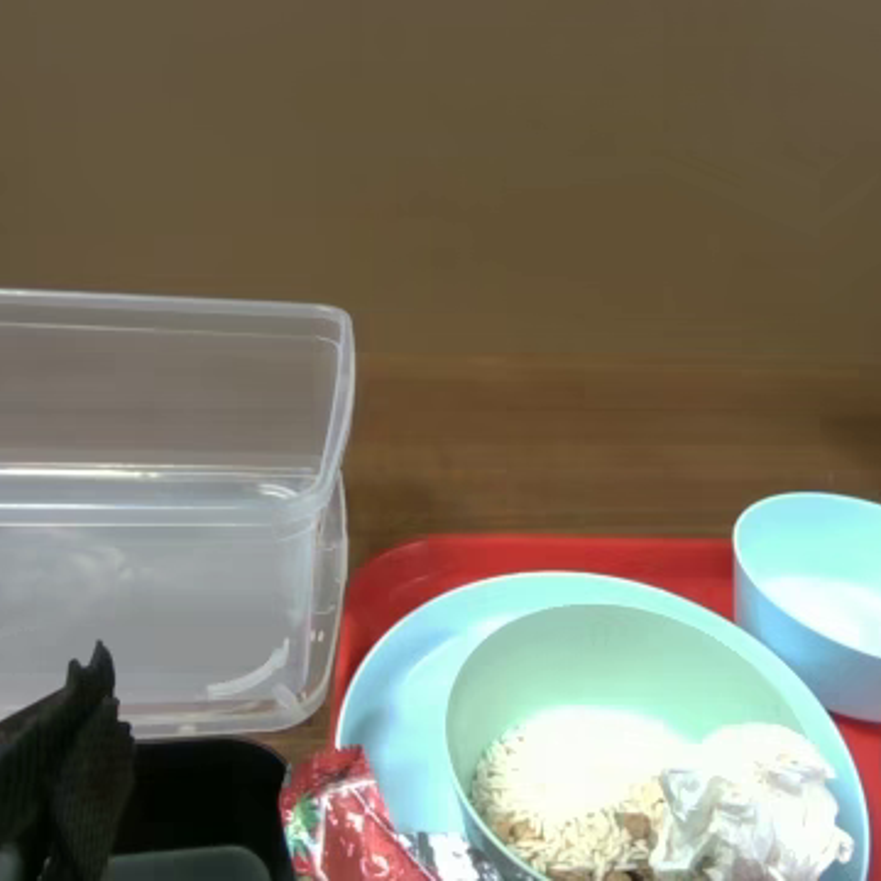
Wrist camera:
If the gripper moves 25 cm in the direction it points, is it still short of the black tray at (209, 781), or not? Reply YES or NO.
NO.
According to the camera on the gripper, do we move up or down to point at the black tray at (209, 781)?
Down in the wrist-cam view.
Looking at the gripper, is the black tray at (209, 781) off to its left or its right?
Pretty sure it's left.
